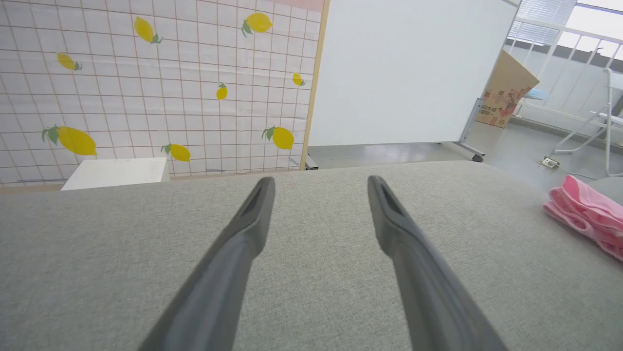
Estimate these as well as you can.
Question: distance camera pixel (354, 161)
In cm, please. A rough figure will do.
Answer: I'd estimate 123 cm.

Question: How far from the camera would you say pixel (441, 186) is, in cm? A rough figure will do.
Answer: Its depth is about 39 cm.

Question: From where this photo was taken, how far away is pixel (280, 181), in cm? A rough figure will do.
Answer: It's 34 cm away.

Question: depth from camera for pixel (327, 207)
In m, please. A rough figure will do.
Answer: It's about 0.29 m away.

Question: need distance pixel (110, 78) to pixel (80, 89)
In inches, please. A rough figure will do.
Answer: Approximately 3 in.

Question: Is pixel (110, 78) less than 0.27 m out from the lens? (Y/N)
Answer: N

